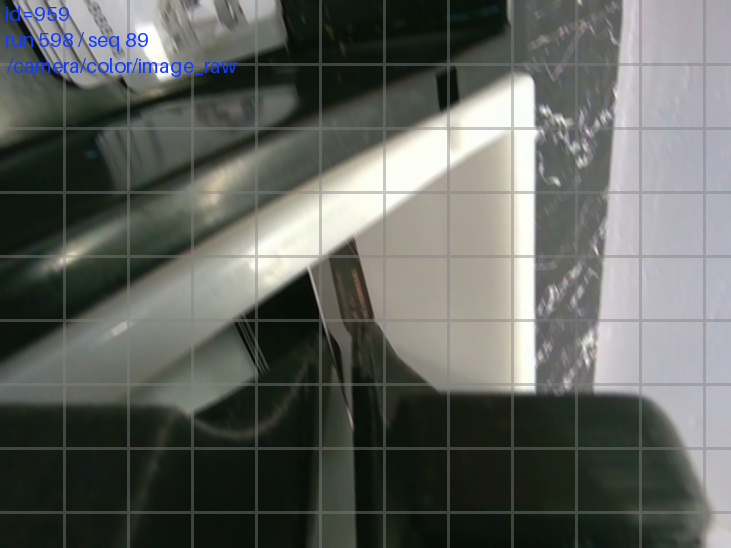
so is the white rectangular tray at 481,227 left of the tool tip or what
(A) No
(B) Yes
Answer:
A
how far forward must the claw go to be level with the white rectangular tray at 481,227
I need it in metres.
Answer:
0.009 metres
